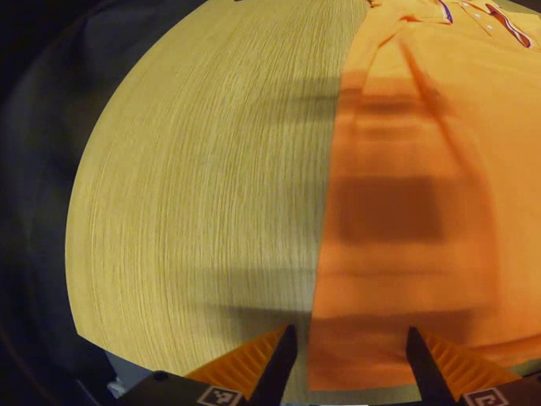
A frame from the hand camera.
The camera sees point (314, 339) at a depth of 13.4 centimetres.
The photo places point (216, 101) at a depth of 21.6 centimetres.
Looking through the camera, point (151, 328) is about 17.7 centimetres away.
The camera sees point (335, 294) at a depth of 13.7 centimetres.
